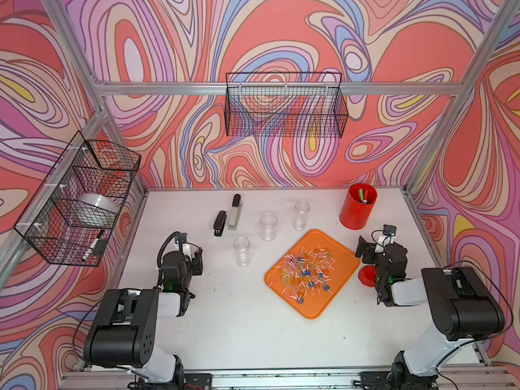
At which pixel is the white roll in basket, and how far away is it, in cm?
(89, 208), 71.1 cm
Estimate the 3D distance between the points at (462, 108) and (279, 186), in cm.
71.5
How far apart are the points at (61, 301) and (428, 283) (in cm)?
92.0
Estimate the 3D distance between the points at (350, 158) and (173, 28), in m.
0.78
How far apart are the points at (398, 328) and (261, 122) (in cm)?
82.1
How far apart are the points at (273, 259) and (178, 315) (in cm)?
41.2
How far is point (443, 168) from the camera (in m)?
1.04
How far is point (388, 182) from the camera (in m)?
1.26
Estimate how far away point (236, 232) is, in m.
1.08
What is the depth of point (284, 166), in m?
1.19
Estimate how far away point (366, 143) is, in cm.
110.6
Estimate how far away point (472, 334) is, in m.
0.49
